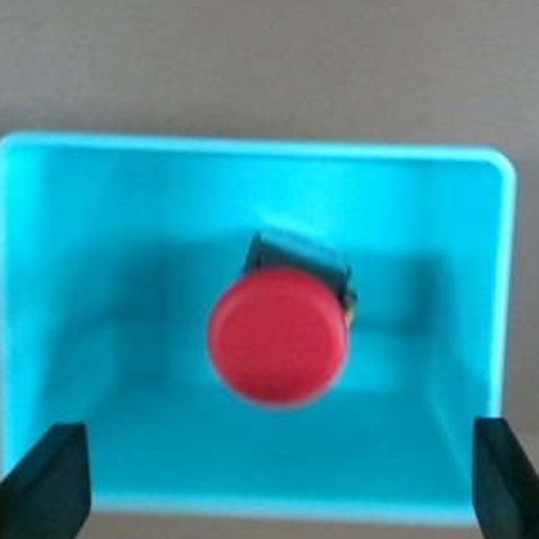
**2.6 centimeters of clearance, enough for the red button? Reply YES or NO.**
NO.

